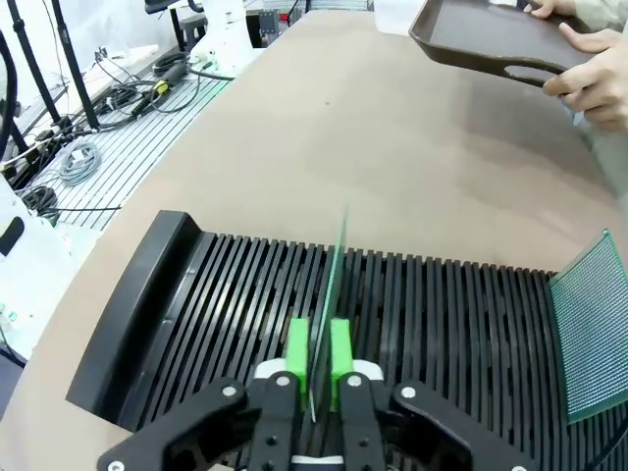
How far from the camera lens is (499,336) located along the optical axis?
0.224 meters

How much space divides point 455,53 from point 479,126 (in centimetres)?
17.1

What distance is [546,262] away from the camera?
284mm

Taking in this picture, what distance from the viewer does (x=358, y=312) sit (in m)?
0.251

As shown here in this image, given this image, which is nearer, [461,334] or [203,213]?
[461,334]

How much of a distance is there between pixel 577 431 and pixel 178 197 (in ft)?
1.416

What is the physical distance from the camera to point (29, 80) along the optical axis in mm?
970

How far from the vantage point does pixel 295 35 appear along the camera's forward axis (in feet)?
2.351

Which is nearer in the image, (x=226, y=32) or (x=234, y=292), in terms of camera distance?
(x=234, y=292)

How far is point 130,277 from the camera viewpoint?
0.793 feet

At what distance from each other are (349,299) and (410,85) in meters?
0.416

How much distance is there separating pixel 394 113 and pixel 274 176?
0.205 metres

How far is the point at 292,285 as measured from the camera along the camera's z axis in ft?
0.867

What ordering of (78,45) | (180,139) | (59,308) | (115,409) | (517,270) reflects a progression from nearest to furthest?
(115,409)
(517,270)
(59,308)
(180,139)
(78,45)

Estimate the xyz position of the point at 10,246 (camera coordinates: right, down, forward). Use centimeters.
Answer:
(-40.1, 0.2, 34.0)

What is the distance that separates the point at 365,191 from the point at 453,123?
196 millimetres

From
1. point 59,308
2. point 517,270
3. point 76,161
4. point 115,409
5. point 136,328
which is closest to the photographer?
point 115,409

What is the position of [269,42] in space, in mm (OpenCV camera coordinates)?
(-261, -1195, 1829)

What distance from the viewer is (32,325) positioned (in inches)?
15.73

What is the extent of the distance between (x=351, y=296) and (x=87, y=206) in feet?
1.928

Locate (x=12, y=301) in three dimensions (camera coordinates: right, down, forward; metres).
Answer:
(-0.450, 0.085, 0.380)

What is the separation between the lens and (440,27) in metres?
0.373

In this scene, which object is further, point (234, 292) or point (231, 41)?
point (231, 41)
